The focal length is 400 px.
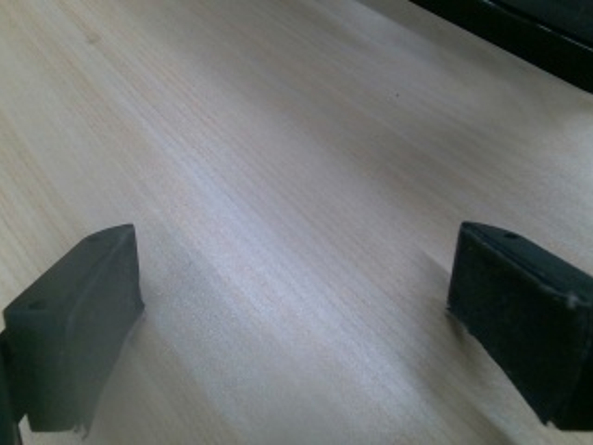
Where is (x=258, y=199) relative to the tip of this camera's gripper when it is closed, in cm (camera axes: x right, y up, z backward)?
(-0.9, 1.3, -0.5)

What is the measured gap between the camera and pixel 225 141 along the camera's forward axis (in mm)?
127

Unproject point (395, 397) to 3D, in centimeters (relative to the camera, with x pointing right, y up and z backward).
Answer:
(2.2, -4.0, -9.4)

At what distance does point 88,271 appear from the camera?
6.7 cm

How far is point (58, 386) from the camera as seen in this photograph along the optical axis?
5.9 cm

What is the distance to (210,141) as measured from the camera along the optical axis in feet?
0.41

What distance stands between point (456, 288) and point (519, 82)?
0.09 metres

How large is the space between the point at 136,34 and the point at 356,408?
149 millimetres

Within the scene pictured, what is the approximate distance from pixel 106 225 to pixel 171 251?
2.1 cm

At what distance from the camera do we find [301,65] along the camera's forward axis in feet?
0.48

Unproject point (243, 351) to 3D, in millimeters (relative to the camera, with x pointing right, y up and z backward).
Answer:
(-13, -31, -96)

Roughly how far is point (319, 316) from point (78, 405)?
0.189 ft

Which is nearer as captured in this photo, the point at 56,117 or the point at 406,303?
the point at 406,303

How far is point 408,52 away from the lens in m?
0.15

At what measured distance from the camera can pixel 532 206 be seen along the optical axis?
12.2 centimetres

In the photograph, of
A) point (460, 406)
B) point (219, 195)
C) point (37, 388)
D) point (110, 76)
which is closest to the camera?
point (37, 388)

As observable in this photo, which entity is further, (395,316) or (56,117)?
(56,117)

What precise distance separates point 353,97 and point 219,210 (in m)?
0.06

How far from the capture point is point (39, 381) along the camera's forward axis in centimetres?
5.8

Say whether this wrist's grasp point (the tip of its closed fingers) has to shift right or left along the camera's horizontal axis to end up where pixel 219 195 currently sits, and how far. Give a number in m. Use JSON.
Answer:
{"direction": "left", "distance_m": 0.021}

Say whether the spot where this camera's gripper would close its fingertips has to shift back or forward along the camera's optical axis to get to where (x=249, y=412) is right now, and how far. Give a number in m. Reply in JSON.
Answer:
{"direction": "back", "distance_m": 0.023}

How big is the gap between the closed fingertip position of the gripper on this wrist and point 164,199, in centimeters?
3.9

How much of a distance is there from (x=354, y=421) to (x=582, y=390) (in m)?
0.04

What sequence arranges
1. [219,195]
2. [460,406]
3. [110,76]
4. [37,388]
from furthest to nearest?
1. [110,76]
2. [219,195]
3. [460,406]
4. [37,388]

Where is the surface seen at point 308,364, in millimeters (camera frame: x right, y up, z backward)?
(3, -34, -96)

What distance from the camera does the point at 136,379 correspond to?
3.59 inches

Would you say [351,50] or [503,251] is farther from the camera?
[351,50]
